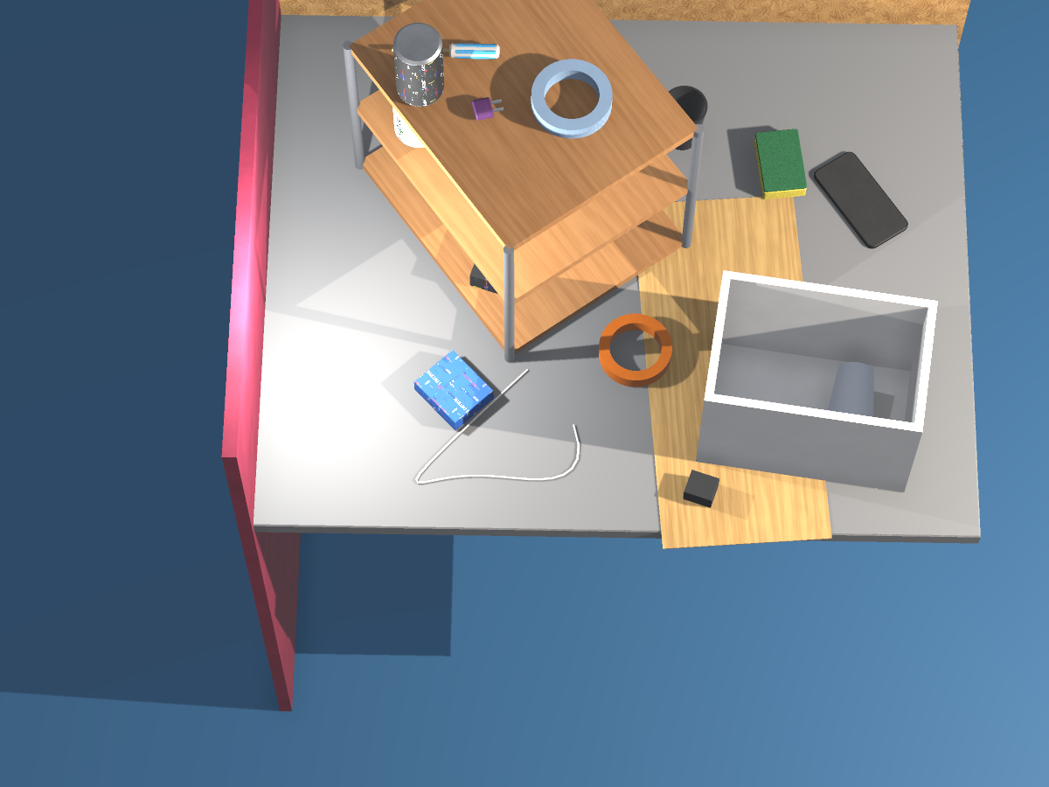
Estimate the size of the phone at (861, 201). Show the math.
Real size: about 14.8 cm
Edges: (831, 162), (890, 238)
Size in pixels = sqrt((890 - 831)^2 + (238 - 162)^2) = 96 px
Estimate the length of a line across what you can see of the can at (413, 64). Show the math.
Real size: about 6.4 cm
Edges: (395, 65), (442, 63)
Size in pixels = sqrt((442 - 395)^2 + (65 - 63)^2) = 47 px
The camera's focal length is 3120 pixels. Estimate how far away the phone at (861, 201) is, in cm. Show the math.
Depth = focal length * real size / size in pixels = 3120 * 14.8 / 96 = 481.0 cm
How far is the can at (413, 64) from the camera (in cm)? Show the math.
Depth = focal length * real size / size in pixels = 3120 * 6.4 / 47 = 424.9 cm
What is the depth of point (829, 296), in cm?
433.9
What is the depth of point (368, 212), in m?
4.62
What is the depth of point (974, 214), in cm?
555.4
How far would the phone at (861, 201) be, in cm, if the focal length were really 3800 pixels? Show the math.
Depth = focal length * real size / size in pixels = 3800 * 14.8 / 96 = 585.8 cm
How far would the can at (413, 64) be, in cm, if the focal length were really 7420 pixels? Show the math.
Depth = focal length * real size / size in pixels = 7420 * 6.4 / 47 = 1010.4 cm
